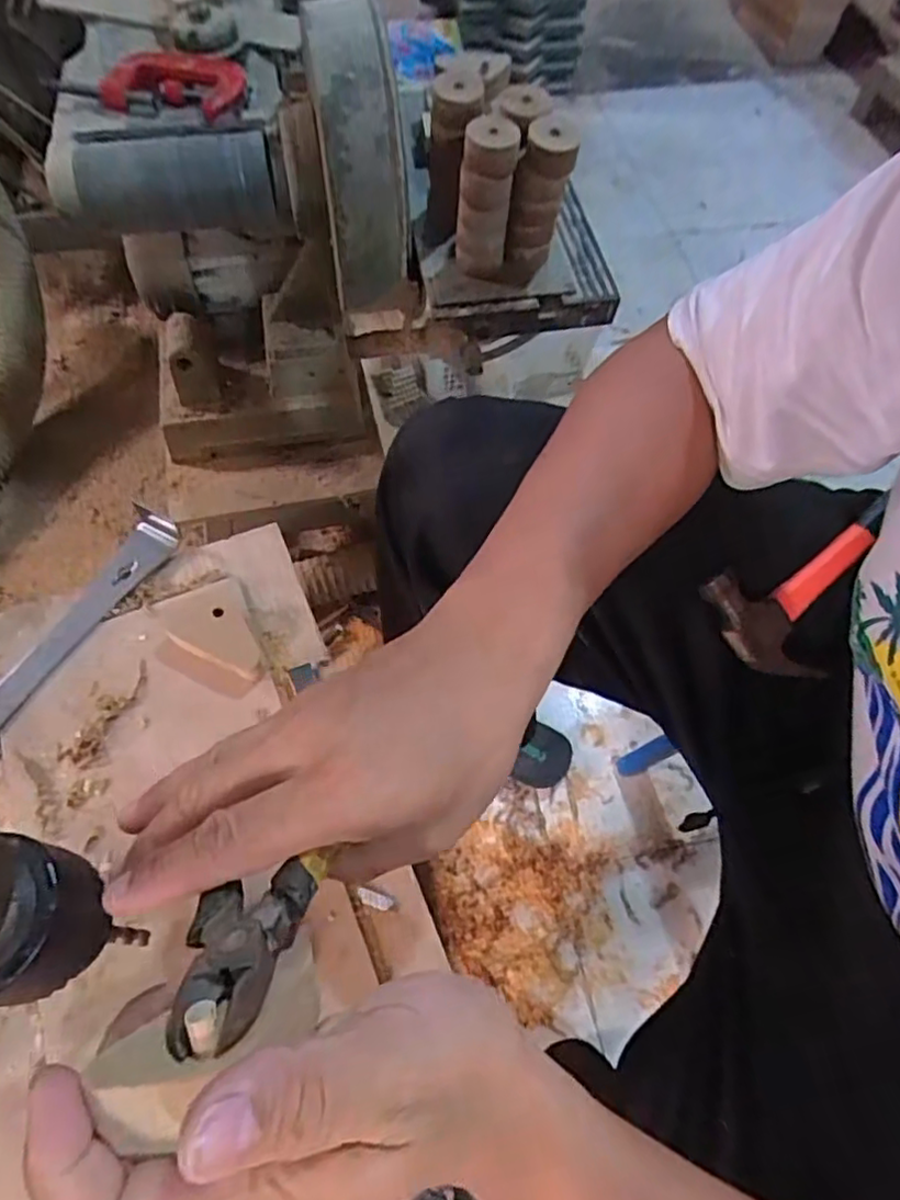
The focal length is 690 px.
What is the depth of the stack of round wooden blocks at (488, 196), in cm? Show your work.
Edge pixels: (495, 114), (475, 278)
Physical span ≈ 12.6 cm
Apparent span = √((495 - 475)² + (278 - 114)²) = 165 px
Depth = focal length · physical span / apparent span = 690 · 12.6 / 165 = 52.7 cm
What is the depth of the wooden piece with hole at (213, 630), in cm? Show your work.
Edge pixels: (199, 587), (235, 697)
Physical span ≈ 7.6 cm
Apparent span = √((235 - 199)² + (697 - 587)²) = 116 px
Depth = focal length · physical span / apparent span = 690 · 7.6 / 116 = 45.2 cm
